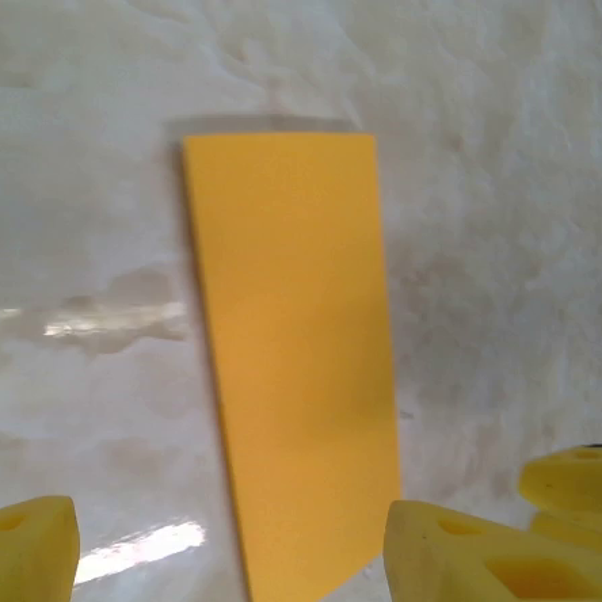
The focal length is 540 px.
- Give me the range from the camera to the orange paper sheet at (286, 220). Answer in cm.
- About 21.9 cm
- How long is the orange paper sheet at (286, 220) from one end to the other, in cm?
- About 20.3 cm
